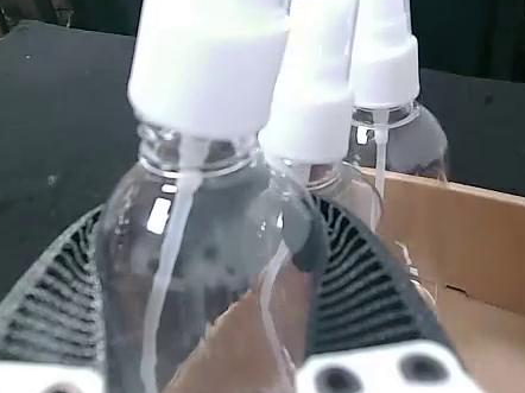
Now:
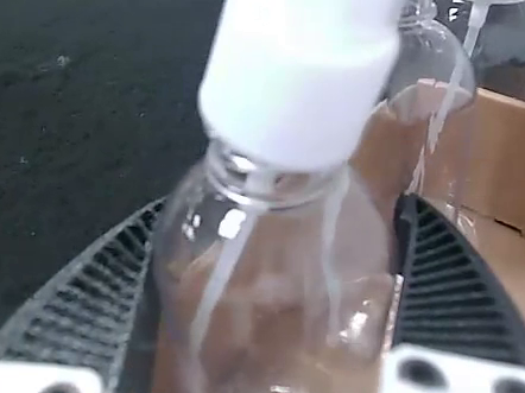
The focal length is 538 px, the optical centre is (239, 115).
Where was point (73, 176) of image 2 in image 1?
hidden
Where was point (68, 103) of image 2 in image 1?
[60, 221]
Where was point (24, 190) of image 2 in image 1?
hidden
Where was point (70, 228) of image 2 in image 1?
hidden
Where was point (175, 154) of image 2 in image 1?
hidden
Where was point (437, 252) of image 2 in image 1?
on the gripper
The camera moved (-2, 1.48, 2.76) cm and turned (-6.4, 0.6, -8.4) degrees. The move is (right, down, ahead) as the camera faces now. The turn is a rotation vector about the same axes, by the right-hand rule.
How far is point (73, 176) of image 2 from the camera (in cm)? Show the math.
Same point in image 1: hidden, so can't triangulate
Depth ≈ 21.9 cm
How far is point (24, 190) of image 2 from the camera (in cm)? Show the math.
Same point in image 1: hidden, so can't triangulate
Depth ≈ 21.2 cm
